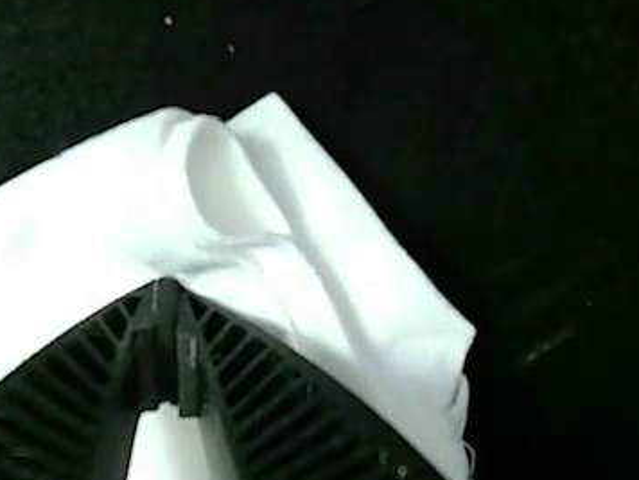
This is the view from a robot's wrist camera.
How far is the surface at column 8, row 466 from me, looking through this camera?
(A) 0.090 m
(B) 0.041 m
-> (A) 0.090 m
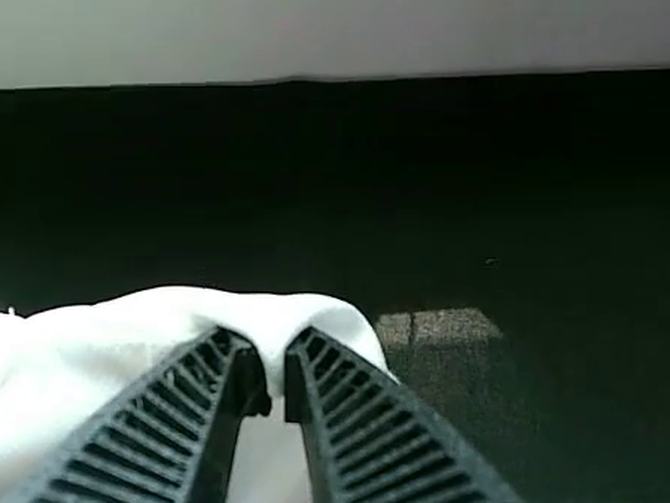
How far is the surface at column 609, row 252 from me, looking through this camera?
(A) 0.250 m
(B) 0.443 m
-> (B) 0.443 m
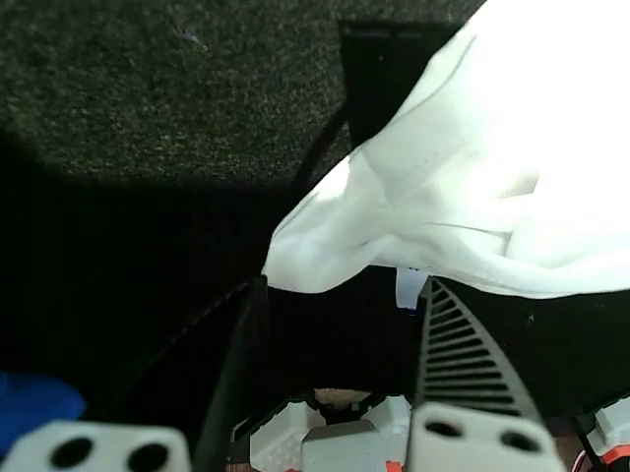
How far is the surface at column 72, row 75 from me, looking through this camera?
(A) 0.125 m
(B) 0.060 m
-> (A) 0.125 m
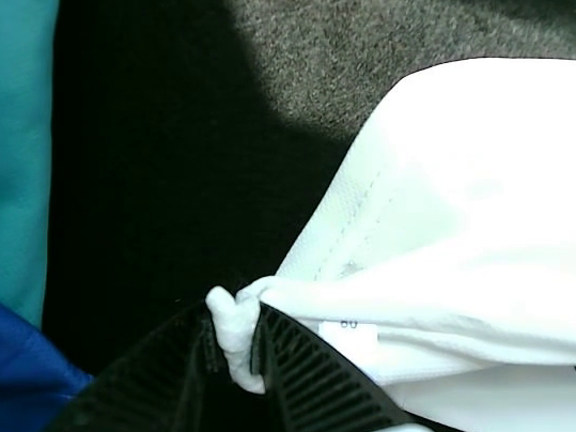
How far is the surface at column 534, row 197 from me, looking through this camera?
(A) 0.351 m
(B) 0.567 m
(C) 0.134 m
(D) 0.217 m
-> (C) 0.134 m
